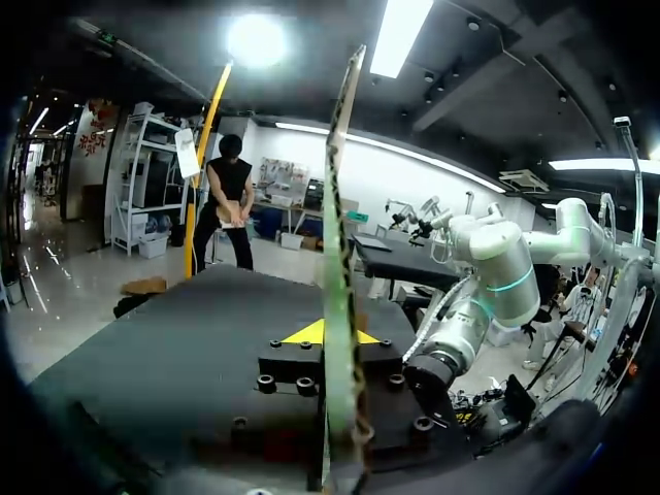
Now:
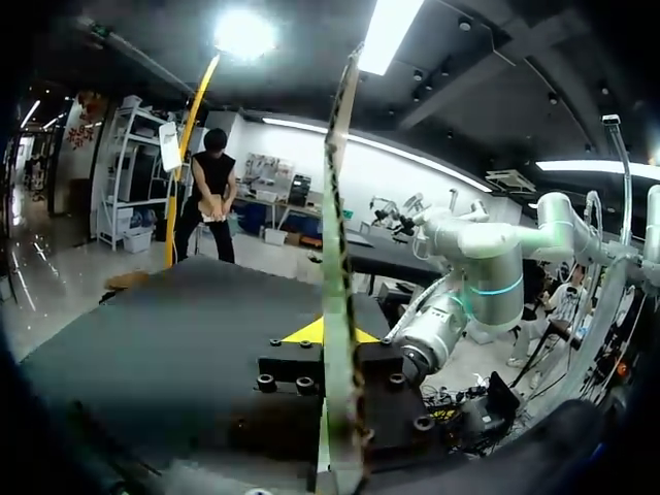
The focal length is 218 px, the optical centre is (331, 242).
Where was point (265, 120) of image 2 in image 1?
[278, 124]
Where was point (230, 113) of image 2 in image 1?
[242, 119]
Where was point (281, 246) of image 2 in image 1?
[297, 251]
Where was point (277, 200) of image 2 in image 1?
[293, 205]
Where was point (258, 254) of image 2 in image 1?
[275, 258]
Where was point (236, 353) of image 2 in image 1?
hidden
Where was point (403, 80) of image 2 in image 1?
[415, 82]
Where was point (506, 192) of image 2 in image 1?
[520, 192]
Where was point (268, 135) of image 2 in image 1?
[282, 140]
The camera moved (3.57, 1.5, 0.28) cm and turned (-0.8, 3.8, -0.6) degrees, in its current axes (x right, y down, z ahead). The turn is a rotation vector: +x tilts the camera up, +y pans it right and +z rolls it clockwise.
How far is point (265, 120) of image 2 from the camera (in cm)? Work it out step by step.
Same point in image 1: (278, 124)
Lens distortion: too large to triangulate
Estimated depth ≈ 422.5 cm
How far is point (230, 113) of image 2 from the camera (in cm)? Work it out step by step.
Same point in image 1: (242, 119)
Lens distortion: too large to triangulate
Estimated depth ≈ 391.9 cm
